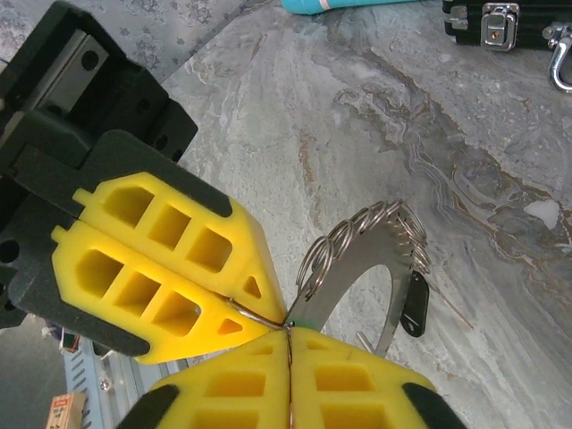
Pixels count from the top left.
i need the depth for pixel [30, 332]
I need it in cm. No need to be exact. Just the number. 43
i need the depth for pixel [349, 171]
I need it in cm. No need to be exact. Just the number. 32
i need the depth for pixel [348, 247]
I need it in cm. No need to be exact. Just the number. 12
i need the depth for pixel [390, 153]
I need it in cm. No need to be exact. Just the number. 31
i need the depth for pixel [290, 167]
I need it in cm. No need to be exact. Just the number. 36
